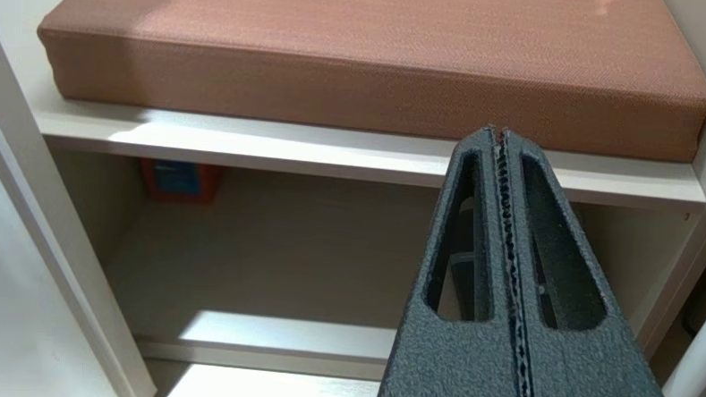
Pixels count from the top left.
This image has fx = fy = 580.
Taking depth into account, the cushion at (x=375, y=16) and the surface at (x=424, y=200) are 0.461 m apart.
From the lens, the cushion at (x=375, y=16) is about 0.613 m away.
The surface at (x=29, y=121) has a depth from the camera of 0.547 m.
The estimated depth of the surface at (x=548, y=85) from the camera is 0.545 m.
From the camera's viewpoint, the farther of the surface at (x=273, y=79) and the surface at (x=348, y=182) is the surface at (x=348, y=182).
